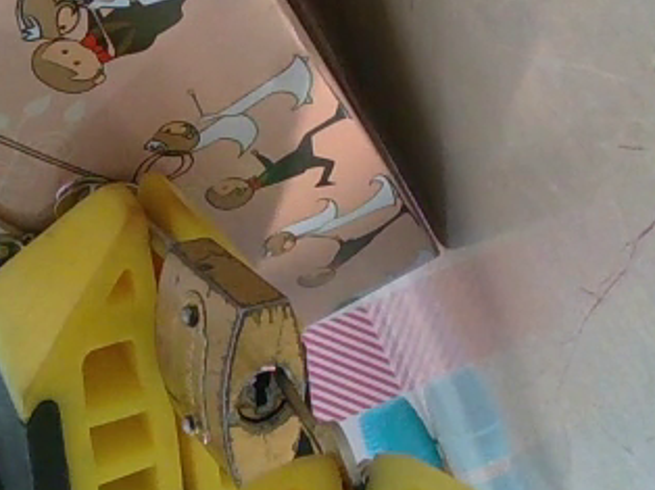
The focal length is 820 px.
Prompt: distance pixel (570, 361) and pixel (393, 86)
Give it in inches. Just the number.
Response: 3.9

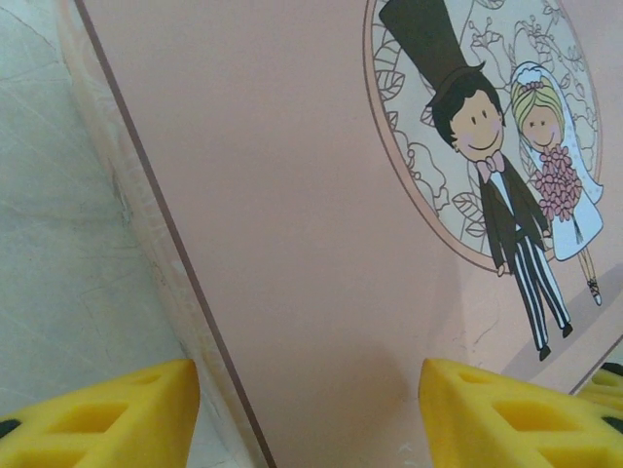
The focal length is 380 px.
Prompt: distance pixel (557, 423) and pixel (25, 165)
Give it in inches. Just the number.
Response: 6.7

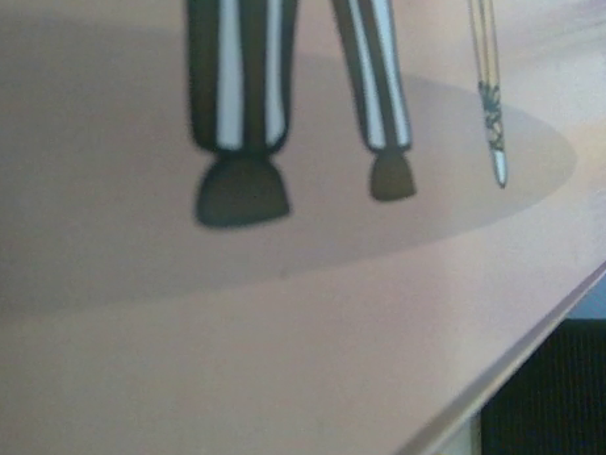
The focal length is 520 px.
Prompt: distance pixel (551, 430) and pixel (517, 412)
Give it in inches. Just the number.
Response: 1.2

